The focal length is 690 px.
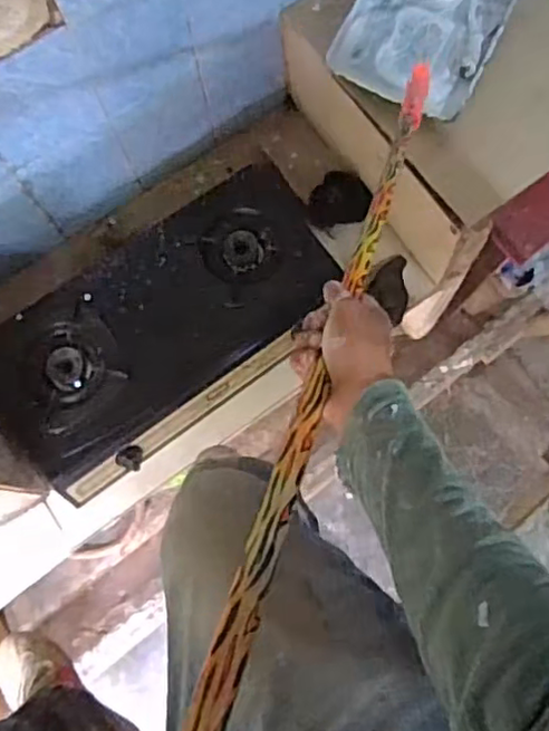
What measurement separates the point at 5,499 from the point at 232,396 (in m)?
0.49

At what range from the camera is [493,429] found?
6.672 feet

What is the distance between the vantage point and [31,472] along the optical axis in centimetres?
138.1

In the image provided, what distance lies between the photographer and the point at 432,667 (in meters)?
0.42

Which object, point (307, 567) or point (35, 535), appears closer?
point (307, 567)

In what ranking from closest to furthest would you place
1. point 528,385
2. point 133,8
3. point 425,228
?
point 133,8
point 425,228
point 528,385

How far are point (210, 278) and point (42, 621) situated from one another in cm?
106.5

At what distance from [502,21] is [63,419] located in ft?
3.66

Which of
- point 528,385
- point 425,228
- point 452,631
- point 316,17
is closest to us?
point 452,631

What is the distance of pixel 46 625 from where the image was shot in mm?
1911

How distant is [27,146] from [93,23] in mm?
275

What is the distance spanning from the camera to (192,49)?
4.161 ft

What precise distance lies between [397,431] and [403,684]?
0.16 metres

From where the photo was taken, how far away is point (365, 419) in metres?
0.49

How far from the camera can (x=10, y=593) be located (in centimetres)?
147.0

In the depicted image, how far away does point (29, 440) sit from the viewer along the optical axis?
1378mm

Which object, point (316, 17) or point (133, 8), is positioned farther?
point (316, 17)

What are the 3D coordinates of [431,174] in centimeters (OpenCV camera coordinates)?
(30.0, -36.5, 128.4)

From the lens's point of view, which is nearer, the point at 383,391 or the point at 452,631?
the point at 452,631

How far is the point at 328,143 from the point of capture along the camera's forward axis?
1.51 meters

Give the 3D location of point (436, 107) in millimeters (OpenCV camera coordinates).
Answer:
(299, -475, 1228)

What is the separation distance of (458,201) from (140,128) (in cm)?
64.0

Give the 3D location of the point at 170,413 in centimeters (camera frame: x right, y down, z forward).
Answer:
(-20.3, 9.1, 140.1)
